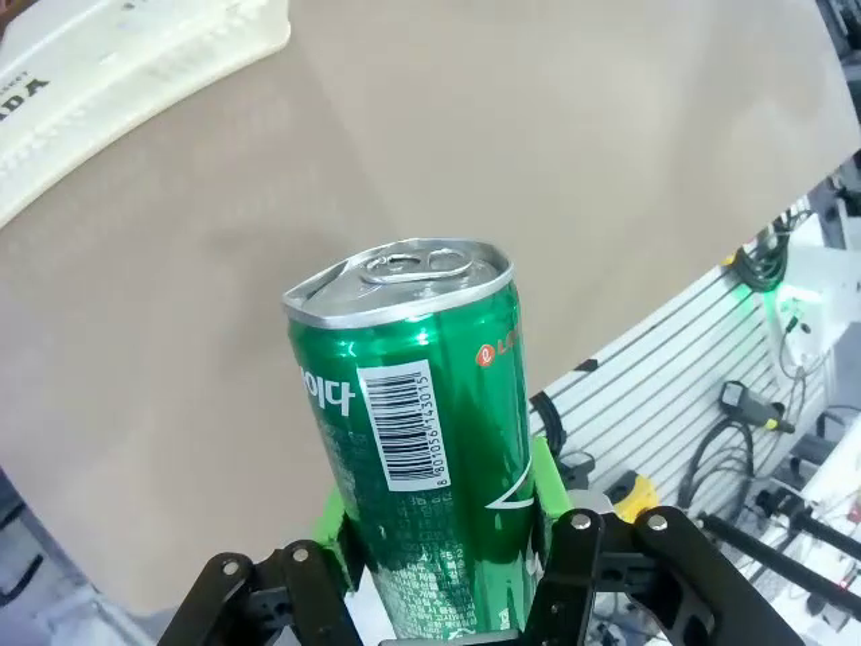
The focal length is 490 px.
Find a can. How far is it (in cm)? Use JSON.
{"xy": [417, 473], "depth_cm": 10.2}
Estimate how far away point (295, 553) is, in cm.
10.3
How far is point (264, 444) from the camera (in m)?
0.348
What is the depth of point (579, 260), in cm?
43.4
